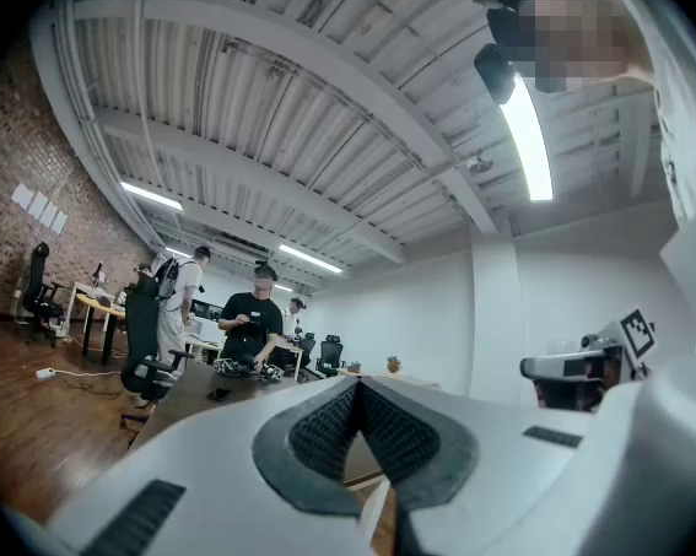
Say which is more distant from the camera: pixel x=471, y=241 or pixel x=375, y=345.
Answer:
Pixel x=375, y=345.
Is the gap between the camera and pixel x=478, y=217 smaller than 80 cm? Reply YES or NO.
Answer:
NO.
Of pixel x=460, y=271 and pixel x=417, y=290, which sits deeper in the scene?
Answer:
Pixel x=417, y=290.
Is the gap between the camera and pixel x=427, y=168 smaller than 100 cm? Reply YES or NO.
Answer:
NO.
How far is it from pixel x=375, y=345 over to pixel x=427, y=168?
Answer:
295 cm.
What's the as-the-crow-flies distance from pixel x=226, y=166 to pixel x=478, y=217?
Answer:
298 cm.
